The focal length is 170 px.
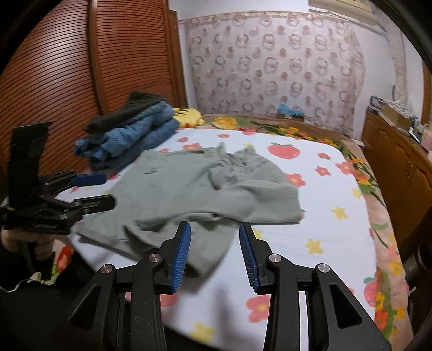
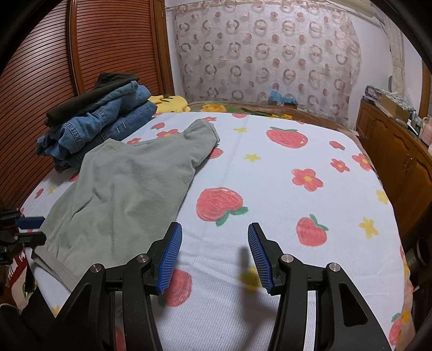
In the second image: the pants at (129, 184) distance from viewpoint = 186 millimetres
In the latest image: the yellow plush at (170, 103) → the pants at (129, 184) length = 1061 millimetres
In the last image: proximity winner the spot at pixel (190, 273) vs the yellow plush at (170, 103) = The spot at pixel (190, 273)
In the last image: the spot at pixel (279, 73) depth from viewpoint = 1475 millimetres
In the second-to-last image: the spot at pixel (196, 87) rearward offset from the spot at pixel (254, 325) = 1949 millimetres
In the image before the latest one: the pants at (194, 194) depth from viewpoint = 258 millimetres
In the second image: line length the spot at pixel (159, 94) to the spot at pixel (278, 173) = 1307 millimetres
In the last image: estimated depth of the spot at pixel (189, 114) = 400 millimetres
